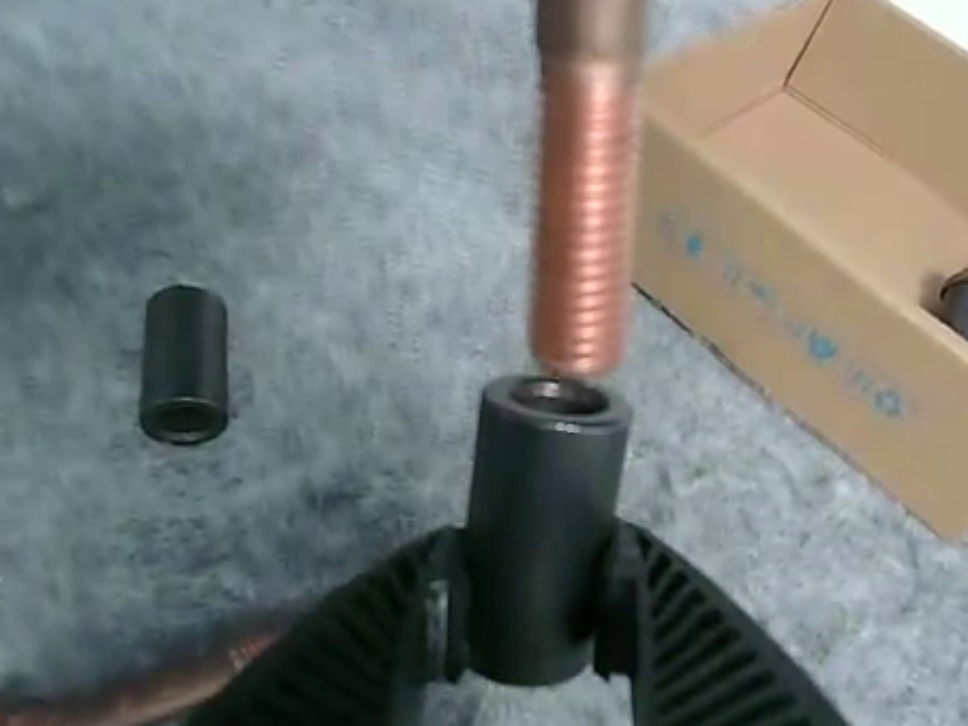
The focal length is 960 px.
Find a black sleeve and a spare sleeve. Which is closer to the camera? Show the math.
Black sleeve: at (542, 500), depth ≈ 11.8 cm
Spare sleeve: at (185, 367), depth ≈ 21.1 cm
Depths: 11.8 < 21.1
Answer: black sleeve
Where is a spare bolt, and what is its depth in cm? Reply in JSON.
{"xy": [112, 722], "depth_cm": 16.7}
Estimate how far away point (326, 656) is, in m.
0.098
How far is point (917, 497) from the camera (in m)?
0.258
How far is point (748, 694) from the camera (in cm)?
9.6
